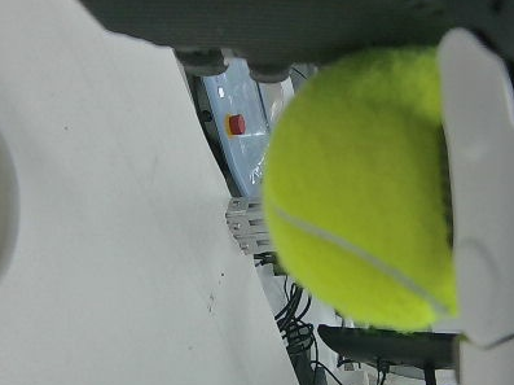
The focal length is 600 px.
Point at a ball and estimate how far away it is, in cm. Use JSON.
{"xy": [360, 189], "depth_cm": 10.5}
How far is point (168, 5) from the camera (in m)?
0.092
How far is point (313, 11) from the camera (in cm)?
9.1
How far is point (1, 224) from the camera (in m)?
0.223
